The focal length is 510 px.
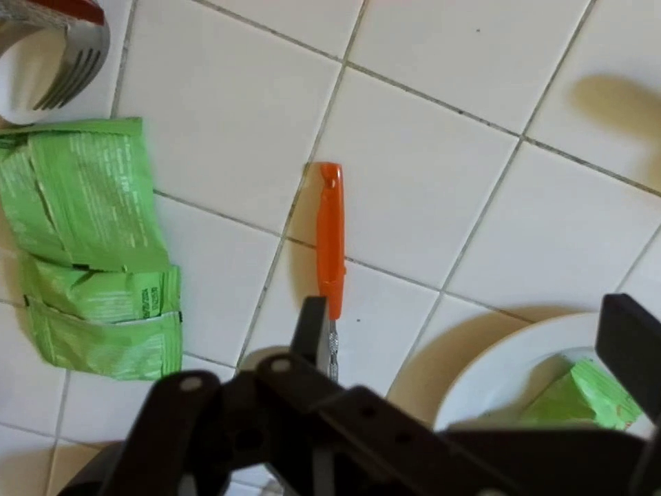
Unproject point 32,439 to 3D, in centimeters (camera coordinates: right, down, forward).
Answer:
(-23.3, 15.1, 41.7)

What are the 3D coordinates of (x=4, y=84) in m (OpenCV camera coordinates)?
(-0.176, -0.089, 0.291)

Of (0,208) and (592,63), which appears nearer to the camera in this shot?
(592,63)

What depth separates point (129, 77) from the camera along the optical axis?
0.296m

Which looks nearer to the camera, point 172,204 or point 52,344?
point 172,204

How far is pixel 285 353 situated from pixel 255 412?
0.049ft

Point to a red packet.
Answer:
[80, 8]

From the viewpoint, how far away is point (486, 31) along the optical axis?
10.66 inches

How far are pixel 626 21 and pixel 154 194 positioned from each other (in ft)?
0.952

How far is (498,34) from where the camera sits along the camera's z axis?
27.1 cm

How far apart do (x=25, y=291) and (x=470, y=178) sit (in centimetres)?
29.3

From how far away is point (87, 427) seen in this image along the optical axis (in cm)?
40.9

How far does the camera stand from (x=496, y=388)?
35.3cm

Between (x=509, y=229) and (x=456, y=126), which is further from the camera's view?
(x=509, y=229)

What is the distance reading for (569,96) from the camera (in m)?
0.281

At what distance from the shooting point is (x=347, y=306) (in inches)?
13.72

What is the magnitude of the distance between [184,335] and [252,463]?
0.264 meters

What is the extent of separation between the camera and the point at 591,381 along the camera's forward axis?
33.7 centimetres
